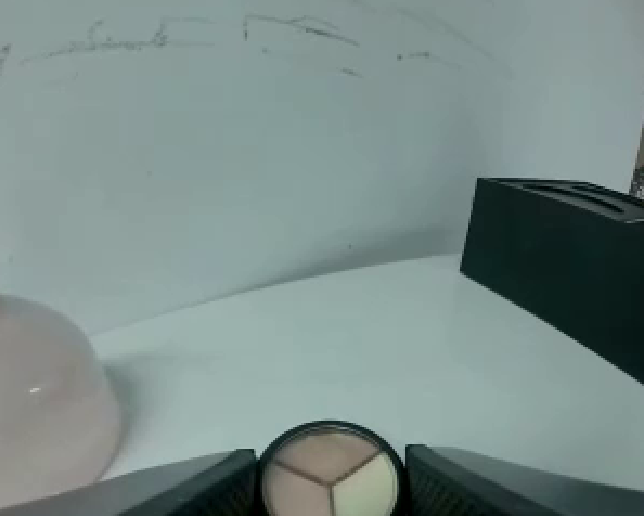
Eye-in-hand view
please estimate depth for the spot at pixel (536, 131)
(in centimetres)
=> Approx. 41.5 centimetres.
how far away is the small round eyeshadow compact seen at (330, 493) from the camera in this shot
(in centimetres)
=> Approx. 9.6 centimetres.
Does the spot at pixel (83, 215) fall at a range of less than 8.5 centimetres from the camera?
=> No.
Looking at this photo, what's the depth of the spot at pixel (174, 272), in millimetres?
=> Approx. 199 millimetres.
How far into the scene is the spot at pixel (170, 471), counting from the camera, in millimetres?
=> Approx. 79 millimetres.
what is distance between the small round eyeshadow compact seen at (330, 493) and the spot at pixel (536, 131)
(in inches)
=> Approx. 20.5 inches.
